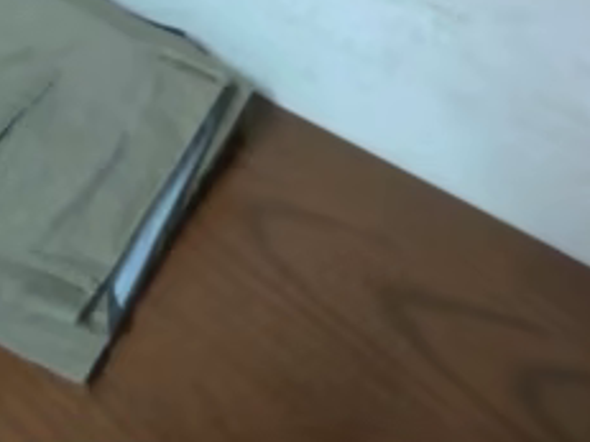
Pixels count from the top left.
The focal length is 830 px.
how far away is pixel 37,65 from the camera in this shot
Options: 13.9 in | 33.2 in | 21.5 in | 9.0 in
21.5 in
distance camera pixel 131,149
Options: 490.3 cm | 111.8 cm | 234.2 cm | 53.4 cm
53.4 cm
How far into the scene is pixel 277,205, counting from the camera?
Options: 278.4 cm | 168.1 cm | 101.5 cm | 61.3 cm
61.3 cm
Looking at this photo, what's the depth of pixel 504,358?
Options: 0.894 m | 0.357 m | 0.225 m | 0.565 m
0.565 m
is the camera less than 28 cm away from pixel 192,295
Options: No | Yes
No
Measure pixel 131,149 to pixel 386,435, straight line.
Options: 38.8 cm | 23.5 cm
23.5 cm
